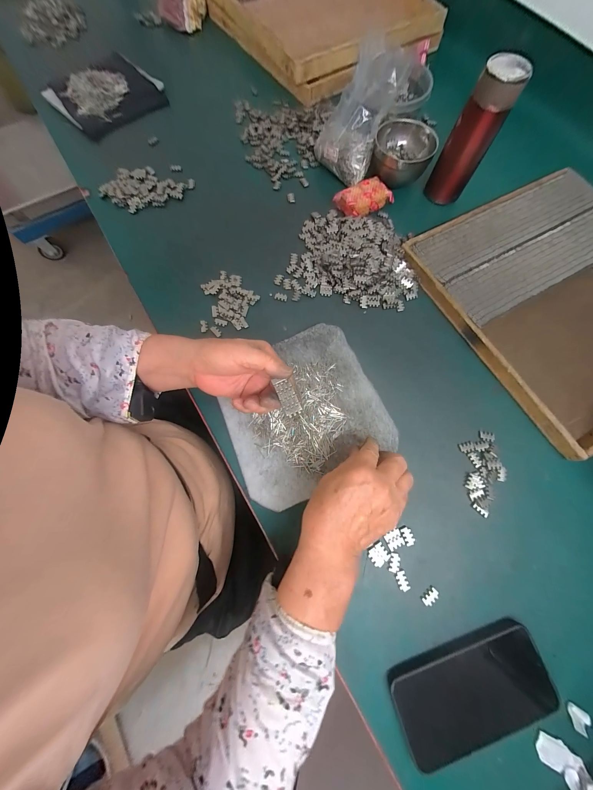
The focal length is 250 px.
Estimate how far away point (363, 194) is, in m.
0.44
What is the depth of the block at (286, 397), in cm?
28.4
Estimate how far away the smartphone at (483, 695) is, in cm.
26.3
